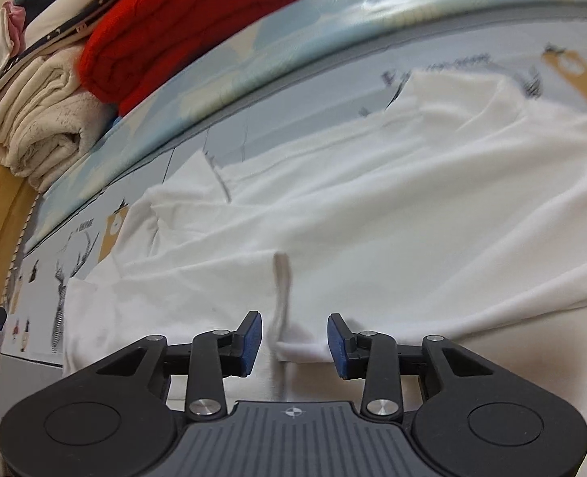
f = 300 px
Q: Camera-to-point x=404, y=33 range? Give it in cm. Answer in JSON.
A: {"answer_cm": 29.1}
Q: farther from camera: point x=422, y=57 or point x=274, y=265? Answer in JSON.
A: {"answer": "point x=422, y=57"}
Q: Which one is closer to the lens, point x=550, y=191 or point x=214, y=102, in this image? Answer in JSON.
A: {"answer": "point x=550, y=191"}
